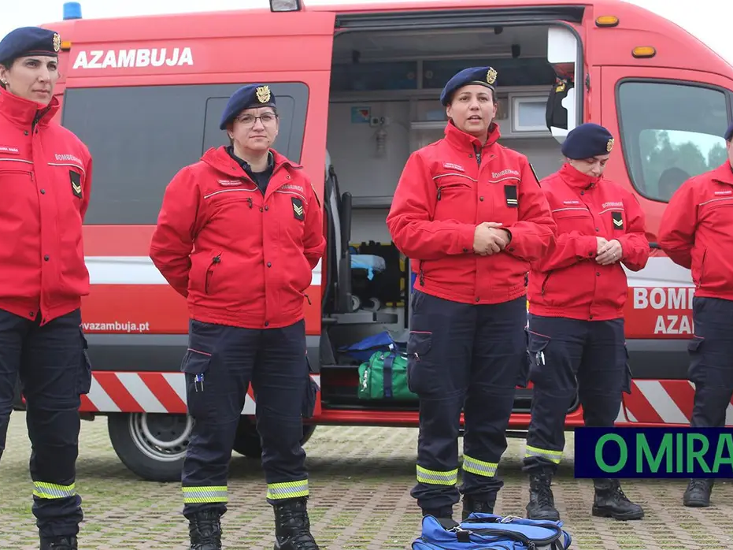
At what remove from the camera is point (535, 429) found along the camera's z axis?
222 inches

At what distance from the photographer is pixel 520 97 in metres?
8.50

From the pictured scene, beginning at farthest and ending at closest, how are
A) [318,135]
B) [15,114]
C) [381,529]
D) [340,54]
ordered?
[340,54] > [318,135] > [381,529] > [15,114]

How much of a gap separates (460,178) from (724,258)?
69.2 inches

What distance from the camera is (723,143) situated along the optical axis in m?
6.48

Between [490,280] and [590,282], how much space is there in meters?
0.93

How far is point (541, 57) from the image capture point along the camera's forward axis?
825 cm

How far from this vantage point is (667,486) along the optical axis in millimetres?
6688

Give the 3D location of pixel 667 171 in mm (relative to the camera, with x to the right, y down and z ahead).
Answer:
(1705, -587, 6489)

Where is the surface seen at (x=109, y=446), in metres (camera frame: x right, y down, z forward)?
(-2.12, 1.41, 9.45)

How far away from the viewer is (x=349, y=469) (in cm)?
775

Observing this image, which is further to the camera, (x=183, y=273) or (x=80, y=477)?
(x=80, y=477)

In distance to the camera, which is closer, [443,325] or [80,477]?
[443,325]

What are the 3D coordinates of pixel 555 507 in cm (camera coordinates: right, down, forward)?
(98, 120, 593)

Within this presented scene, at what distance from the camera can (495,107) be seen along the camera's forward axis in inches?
199

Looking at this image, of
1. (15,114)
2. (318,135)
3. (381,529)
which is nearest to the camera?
(15,114)

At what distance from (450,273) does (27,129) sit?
1788 millimetres

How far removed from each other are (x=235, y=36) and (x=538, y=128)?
105 inches

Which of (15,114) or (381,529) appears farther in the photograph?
(381,529)

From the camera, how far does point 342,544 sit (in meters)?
5.04

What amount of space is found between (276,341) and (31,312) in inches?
39.7

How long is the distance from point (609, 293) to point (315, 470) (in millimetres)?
2862

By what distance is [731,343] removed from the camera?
5.90 m
